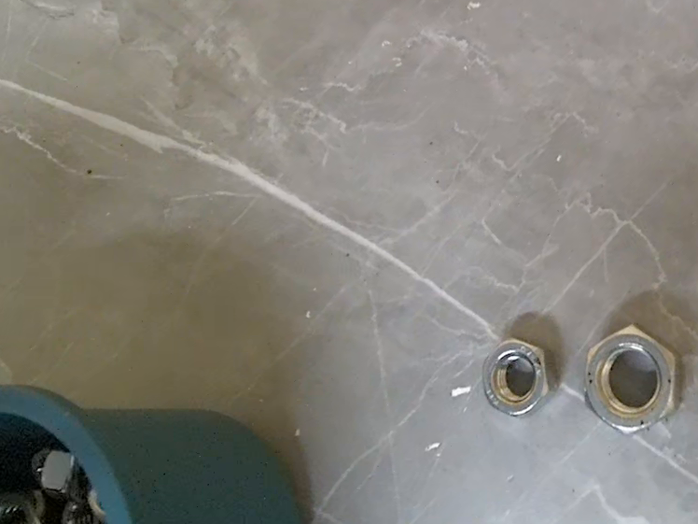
Of the surface at (x=509, y=278) and the surface at (x=243, y=273), which sits deeper in the scene?
surface at (x=243, y=273)

From where this photo was taken, how far away is the surface at (x=102, y=118) (millimetres)? Number only.
296

From the camera's point of view, is the surface at (x=635, y=3) or the surface at (x=160, y=246) farther away?
surface at (x=160, y=246)

Please identify which of the surface at (x=18, y=499) and the surface at (x=537, y=313) is nearest the camera.
surface at (x=537, y=313)

I'm wondering how far the surface at (x=635, y=3) is from the surface at (x=160, y=246). Measure in millimetres. Number only.
188

Please give distance of the surface at (x=102, y=118) from the surface at (x=509, y=278). Measure in millimetres. Number only.
185

